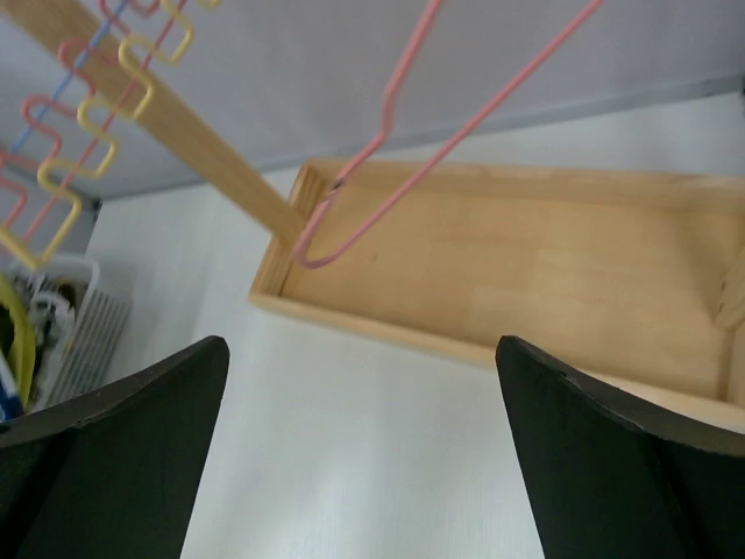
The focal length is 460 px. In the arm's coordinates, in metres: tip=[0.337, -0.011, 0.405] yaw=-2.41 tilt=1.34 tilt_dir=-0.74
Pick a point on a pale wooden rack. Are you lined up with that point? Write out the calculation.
Pale wooden rack: pixel (614, 268)
Where the gripper would land if lowered vertically: (511, 451)
Error right in the image ~ 0.135 m
Error up in the image ~ 0.184 m
Image right, in the arm's axes = (cos(yaw), sin(yaw)) = (cos(-2.41), sin(-2.41)) = (-0.744, -0.668)
Image up, in the arm's axes = (-sin(yaw), cos(yaw)) = (0.668, -0.744)
Move = error right * image right + error up * image up = 0.135 * (-0.744, -0.668) + 0.184 * (0.668, -0.744) = (0.022, -0.227) m
Goal = tip + move = (0.337, -0.011) + (0.022, -0.227) = (0.359, -0.238) m
Length of the move = sqrt(0.022**2 + (-0.227)**2) = 0.228 m
Lined up (within 0.02 m)? 0.228 >= 0.02, so no
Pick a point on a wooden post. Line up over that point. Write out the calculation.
Wooden post: pixel (50, 22)
Where the gripper would land if lowered vertically: (511, 451)
Error right in the image ~ -0.263 m
Error up in the image ~ 0.291 m
Image right, in the arm's axes = (cos(yaw), sin(yaw)) = (cos(-2.41), sin(-2.41)) = (-0.744, -0.668)
Image up, in the arm's axes = (-sin(yaw), cos(yaw)) = (0.668, -0.744)
Move = error right * image right + error up * image up = -0.263 * (-0.744, -0.668) + 0.291 * (0.668, -0.744) = (0.390, -0.041) m
Goal = tip + move = (0.337, -0.011) + (0.390, -0.041) = (0.727, -0.052) m
Length of the move = sqrt(0.390**2 + (-0.041)**2) = 0.392 m
Lined up before the move (within 0.02 m)? 0.392 >= 0.02, so no
